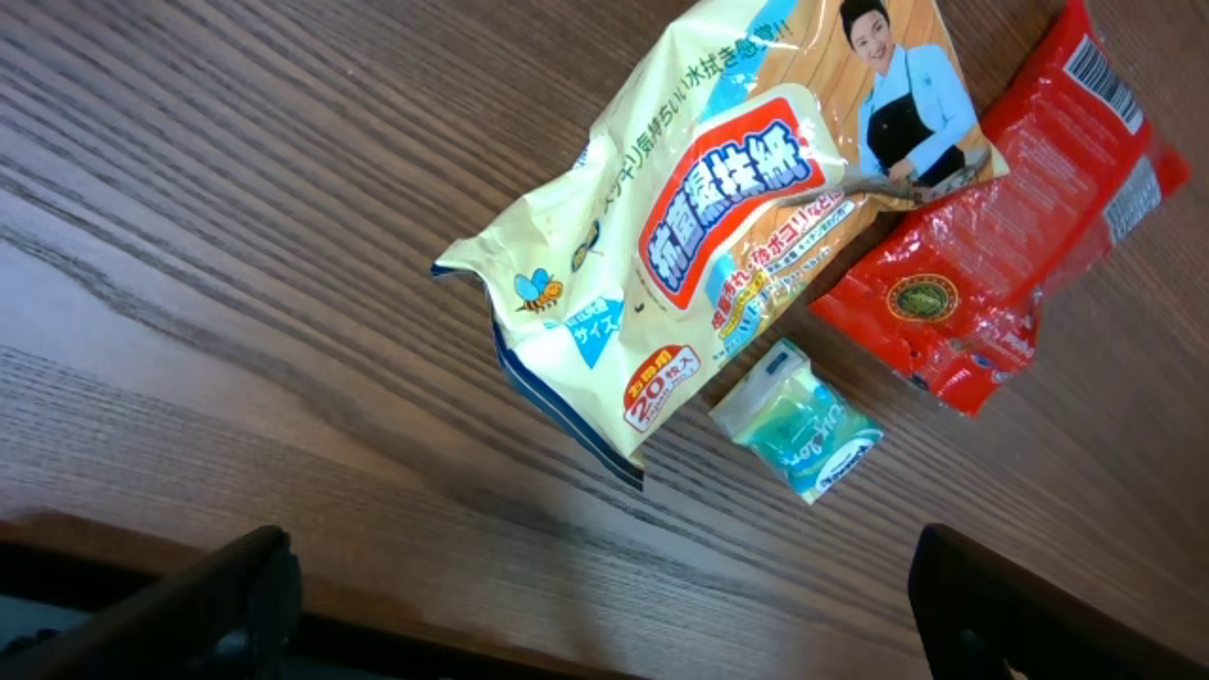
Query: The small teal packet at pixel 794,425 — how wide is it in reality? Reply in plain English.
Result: Just about 4.4 centimetres.
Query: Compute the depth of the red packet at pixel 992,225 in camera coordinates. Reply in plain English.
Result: Around 25.6 centimetres.
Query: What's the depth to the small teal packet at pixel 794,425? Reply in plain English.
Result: It's roughly 27.4 centimetres from the lens.
